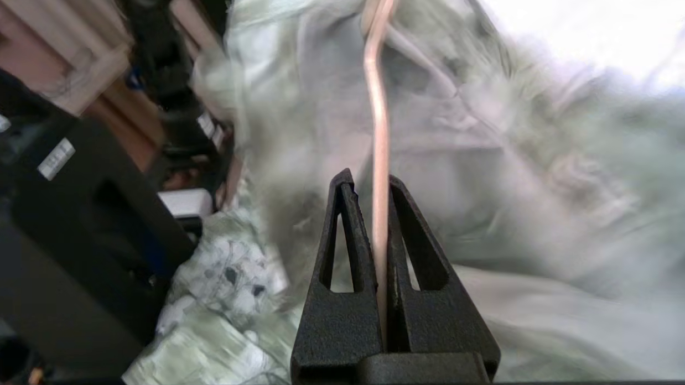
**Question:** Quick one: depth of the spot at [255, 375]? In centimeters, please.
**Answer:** 31.2

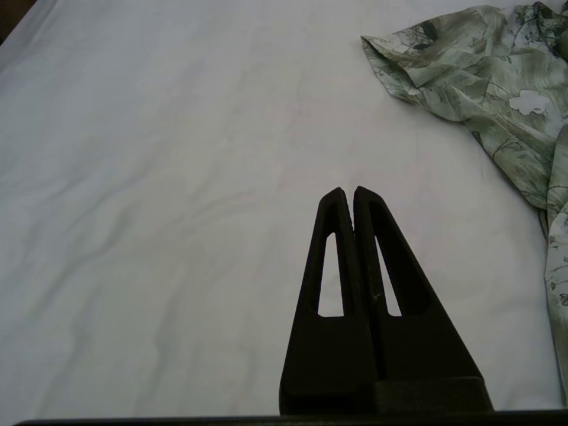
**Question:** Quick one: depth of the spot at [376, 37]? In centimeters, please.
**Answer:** 47.0

